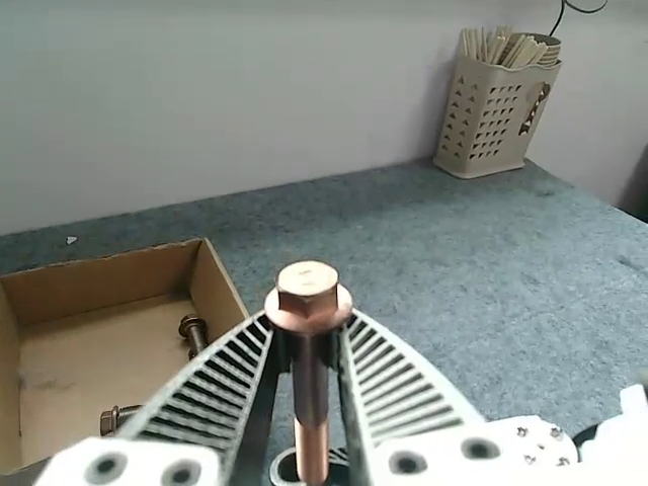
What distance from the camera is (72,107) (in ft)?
1.345

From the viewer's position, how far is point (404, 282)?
446mm

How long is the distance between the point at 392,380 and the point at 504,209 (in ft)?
1.811

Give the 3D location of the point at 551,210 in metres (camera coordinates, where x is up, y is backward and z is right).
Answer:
(0.044, -0.607, 0.301)

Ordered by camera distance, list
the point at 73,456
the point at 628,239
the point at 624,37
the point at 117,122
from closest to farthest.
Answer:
the point at 73,456 < the point at 117,122 < the point at 628,239 < the point at 624,37

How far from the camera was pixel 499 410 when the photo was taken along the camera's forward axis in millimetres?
337

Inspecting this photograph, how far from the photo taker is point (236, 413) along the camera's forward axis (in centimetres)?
8.9

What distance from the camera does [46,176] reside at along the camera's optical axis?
0.430m

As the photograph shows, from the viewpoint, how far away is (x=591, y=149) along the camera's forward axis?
91.4 centimetres

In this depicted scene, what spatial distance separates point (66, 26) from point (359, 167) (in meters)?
0.375

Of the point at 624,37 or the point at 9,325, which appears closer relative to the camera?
the point at 9,325

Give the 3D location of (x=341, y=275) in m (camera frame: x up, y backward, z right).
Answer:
(-0.031, -0.444, 0.018)

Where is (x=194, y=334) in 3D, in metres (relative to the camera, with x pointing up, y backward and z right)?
(-0.068, -0.344, -0.097)

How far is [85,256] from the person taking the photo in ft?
1.393

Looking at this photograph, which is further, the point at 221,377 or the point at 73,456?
the point at 221,377

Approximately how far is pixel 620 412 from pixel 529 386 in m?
0.068

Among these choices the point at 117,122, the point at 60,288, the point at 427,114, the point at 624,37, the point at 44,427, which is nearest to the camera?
the point at 44,427

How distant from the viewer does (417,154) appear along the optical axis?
0.682 meters

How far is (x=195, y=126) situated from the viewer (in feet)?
1.571

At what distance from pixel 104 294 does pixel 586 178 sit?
3.172 feet

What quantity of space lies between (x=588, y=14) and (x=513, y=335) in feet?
1.842

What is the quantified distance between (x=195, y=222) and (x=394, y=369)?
424mm

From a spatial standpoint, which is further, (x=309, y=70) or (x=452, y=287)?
(x=309, y=70)
